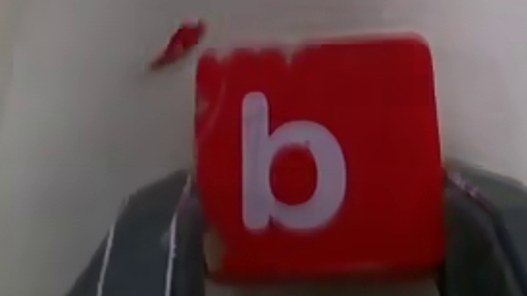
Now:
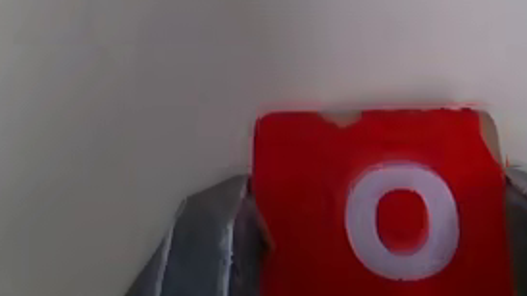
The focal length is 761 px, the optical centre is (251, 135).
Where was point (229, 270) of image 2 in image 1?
on the gripper
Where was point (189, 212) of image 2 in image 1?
on the gripper
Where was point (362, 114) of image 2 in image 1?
moved
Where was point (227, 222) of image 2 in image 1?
on the gripper
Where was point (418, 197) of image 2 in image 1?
moved
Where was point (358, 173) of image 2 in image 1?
moved
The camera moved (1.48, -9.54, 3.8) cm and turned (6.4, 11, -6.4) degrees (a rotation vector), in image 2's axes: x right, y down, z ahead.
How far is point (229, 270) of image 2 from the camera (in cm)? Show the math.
In image 1: it moves with the camera, so can't triangulate
Depth: about 7.3 cm
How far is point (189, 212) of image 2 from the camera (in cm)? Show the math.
In image 1: it moves with the camera, so can't triangulate
Depth: about 8.2 cm
